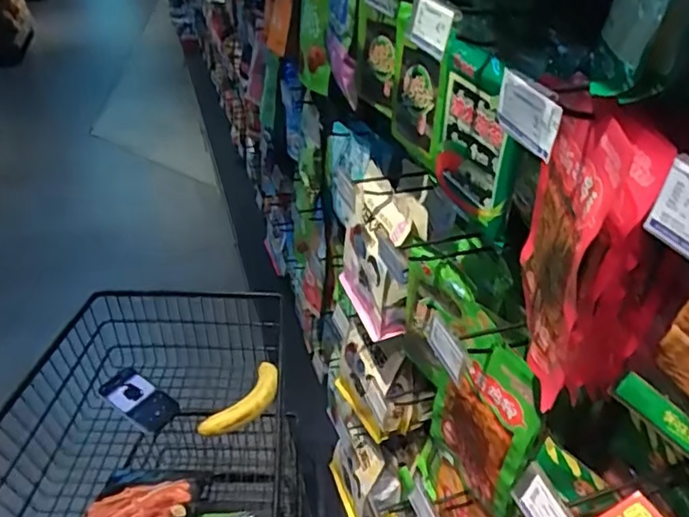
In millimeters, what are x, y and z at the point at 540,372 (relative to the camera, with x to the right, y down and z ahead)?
(186, 108, 554)

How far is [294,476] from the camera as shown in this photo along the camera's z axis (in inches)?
61.41

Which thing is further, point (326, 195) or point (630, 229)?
point (326, 195)

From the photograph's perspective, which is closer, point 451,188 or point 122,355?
point 451,188

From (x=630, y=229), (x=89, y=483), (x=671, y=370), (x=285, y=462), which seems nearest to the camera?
(x=630, y=229)

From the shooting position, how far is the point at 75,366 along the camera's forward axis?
1031 mm

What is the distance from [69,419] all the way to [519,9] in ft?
3.100

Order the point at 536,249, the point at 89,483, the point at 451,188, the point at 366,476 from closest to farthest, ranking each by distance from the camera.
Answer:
the point at 536,249
the point at 451,188
the point at 89,483
the point at 366,476

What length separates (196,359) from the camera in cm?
118.4

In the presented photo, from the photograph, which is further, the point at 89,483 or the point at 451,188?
the point at 89,483

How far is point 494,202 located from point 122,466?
786 millimetres

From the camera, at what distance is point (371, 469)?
51.63 inches

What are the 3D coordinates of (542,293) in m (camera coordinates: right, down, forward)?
(0.185, 0.033, 0.544)

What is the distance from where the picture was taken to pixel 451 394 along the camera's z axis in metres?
0.789

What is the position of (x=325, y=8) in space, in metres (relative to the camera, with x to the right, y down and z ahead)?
(-0.032, -0.438, 1.024)

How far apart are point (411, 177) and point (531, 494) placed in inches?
22.51

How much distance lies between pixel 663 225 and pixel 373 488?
3.767 ft

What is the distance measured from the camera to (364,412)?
1.253 meters

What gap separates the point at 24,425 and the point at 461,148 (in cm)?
77.9

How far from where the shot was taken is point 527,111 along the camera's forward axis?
41.2cm

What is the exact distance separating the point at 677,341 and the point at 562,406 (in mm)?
230

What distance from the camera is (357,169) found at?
111.0cm

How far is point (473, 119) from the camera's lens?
24.71 inches
